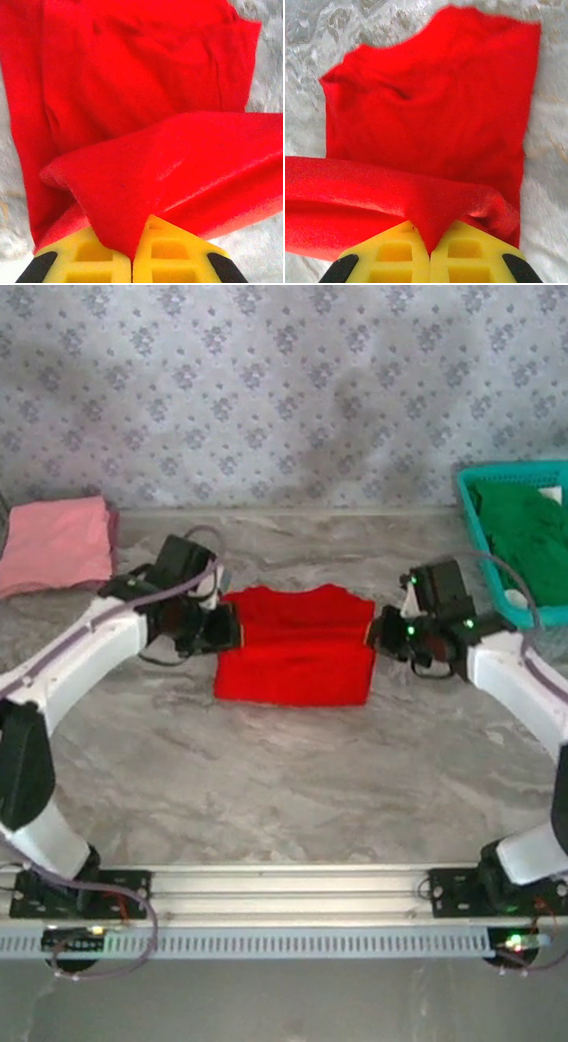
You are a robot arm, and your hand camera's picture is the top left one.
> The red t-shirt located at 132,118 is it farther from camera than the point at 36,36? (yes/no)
Yes.
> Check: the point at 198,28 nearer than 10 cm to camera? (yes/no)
No.
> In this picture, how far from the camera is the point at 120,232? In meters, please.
0.074 m.
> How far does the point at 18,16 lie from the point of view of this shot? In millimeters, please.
178 mm.
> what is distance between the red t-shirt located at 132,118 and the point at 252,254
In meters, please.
0.276 m.
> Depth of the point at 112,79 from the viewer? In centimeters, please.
21.9 cm.
